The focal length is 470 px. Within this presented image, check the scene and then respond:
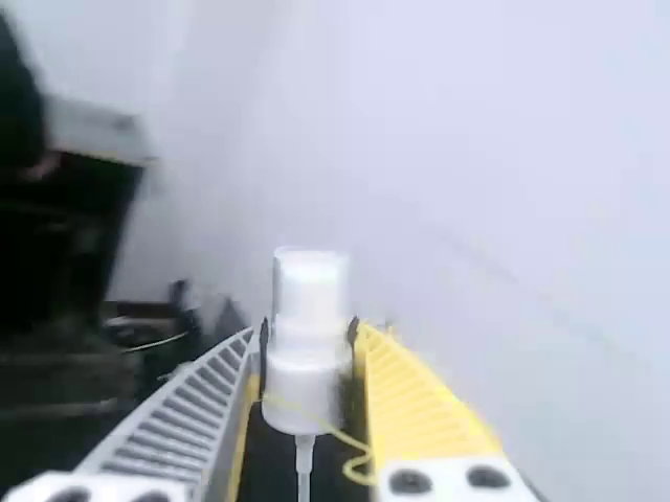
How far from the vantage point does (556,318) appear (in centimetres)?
68.0

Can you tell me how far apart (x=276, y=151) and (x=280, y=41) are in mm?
335

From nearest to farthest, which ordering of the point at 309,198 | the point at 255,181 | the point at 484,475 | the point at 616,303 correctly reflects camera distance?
the point at 484,475 → the point at 616,303 → the point at 309,198 → the point at 255,181

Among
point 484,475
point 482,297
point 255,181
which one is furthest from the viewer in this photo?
point 255,181

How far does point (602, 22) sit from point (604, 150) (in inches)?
7.64

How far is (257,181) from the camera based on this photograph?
4.905 feet

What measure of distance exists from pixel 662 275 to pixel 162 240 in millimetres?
1782

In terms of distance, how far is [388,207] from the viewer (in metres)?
1.014

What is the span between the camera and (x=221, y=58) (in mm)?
1718

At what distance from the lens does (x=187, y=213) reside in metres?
1.860

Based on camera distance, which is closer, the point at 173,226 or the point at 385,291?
the point at 385,291

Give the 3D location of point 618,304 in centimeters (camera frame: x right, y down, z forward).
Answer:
(37.8, 7.7, 61.2)

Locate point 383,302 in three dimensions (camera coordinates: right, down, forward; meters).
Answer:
(0.126, 0.120, 0.985)

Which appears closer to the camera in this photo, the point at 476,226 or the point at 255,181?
the point at 476,226

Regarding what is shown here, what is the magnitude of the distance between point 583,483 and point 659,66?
55.0 centimetres

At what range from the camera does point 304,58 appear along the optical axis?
1341mm

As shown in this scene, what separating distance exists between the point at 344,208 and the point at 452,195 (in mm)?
320

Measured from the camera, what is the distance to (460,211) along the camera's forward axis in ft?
2.812

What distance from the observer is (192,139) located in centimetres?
185.8

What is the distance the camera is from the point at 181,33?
1908mm

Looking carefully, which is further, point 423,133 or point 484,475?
point 423,133

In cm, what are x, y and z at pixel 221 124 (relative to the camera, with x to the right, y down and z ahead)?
(-36.3, -42.9, 170.8)

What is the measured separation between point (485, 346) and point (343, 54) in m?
0.801
